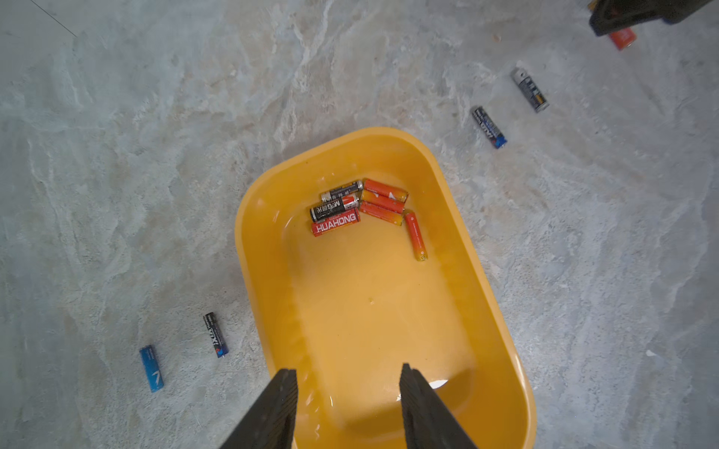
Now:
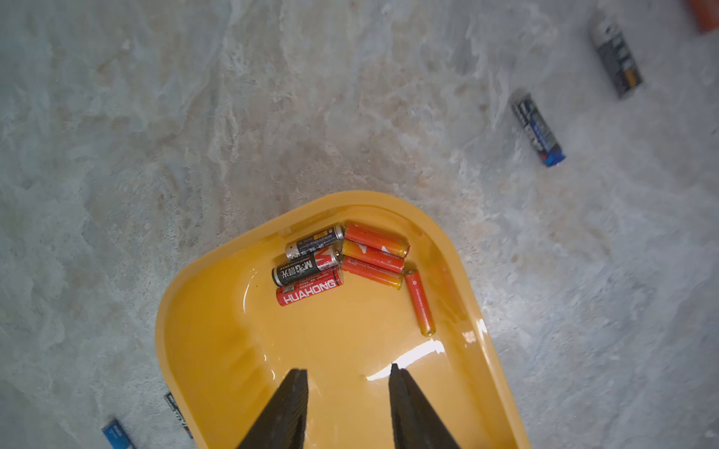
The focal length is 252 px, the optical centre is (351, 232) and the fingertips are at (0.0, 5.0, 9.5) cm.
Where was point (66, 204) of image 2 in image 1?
[163, 165]
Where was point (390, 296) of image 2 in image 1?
[393, 230]
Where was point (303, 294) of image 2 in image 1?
[331, 224]
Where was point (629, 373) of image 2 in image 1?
[577, 298]
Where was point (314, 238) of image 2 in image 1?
[342, 187]
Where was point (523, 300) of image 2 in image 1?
[491, 239]
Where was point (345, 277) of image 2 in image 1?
[361, 216]
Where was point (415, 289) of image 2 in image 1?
[412, 224]
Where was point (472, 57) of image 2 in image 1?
[447, 88]
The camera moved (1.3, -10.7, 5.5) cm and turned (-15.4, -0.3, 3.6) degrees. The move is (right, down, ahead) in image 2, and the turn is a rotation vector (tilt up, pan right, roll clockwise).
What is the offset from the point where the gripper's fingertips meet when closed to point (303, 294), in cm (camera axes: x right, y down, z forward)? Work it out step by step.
Same point in image 1: (331, 224)
Lens distortion: small
Corrected for the turn = (331, 224) rotated by (15.4, 0.3, -3.6) degrees = (329, 155)
Shift in y = 155 - 294 = -139 px
Pixels from centre = 155 - 232 = -77 px
Depth = (focal length · move down - pixels from centre · move ahead) / shift = (252 · (-10.7) - (-77) · 5.5) / (-139) = (-2696.4 - (-423.5)) / (-139) = -2272.9 / (-139) = 16.4 cm
Right of the camera ≈ -3.1 cm
Down from the camera ≈ 3.8 cm
From the fingertips = (right, down, depth) - fingertips = (-3.1, 3.8, 16.4) - (0.0, 5.0, 9.5) = (-3.1, -1.2, 6.9) cm
If I closed now, would that point be between the fingertips? no
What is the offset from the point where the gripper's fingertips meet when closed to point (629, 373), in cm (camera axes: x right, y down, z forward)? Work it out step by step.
Same point in image 1: (577, 298)
Lens distortion: small
Corrected for the turn = (577, 298) rotated by (15.4, 0.3, -3.6) degrees = (575, 215)
Shift in y = 215 - 373 = -158 px
Pixels from centre = 215 - 232 = -17 px
Depth = (focal length · move down - pixels from centre · move ahead) / shift = (252 · (-10.7) - (-17) · 5.5) / (-158) = (-2696.4 - (-93.5)) / (-158) = -2602.9 / (-158) = 16.5 cm
Right of the camera ≈ 18.3 cm
Down from the camera ≈ 8.6 cm
From the fingertips = (right, down, depth) - fingertips = (18.3, 8.6, 16.5) - (0.0, 5.0, 9.5) = (18.3, 3.6, 7.0) cm
If I closed now, would that point be between the fingertips? no
